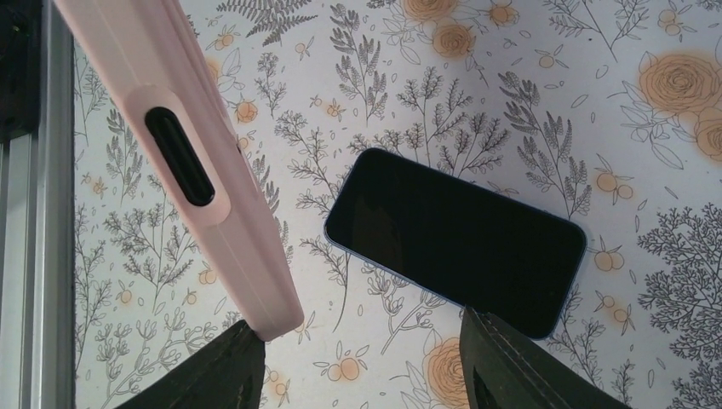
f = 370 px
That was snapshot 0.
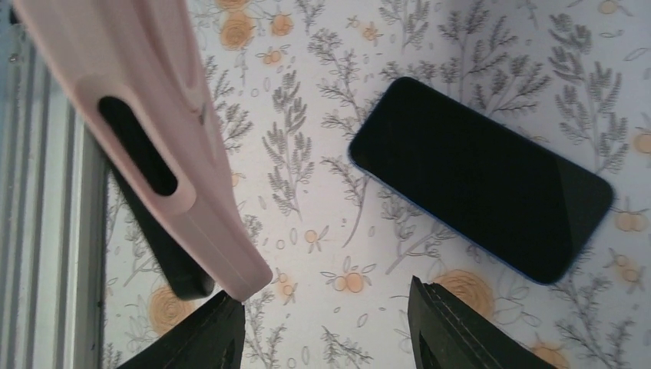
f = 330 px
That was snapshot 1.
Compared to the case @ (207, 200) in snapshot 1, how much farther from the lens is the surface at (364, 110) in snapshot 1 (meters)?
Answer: 0.161
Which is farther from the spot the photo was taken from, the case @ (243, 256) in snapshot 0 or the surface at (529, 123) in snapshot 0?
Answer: surface at (529, 123) in snapshot 0
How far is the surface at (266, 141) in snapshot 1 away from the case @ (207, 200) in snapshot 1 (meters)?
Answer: 0.180
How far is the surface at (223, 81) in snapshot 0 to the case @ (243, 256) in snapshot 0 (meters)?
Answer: 0.259
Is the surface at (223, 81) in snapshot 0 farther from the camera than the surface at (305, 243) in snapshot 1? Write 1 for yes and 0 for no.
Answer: 1
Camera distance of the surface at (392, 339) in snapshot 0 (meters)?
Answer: 0.222
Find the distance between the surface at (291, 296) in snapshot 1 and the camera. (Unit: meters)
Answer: 0.226
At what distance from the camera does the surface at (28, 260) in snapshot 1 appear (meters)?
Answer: 0.276
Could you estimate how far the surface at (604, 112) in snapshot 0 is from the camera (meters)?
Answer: 0.227
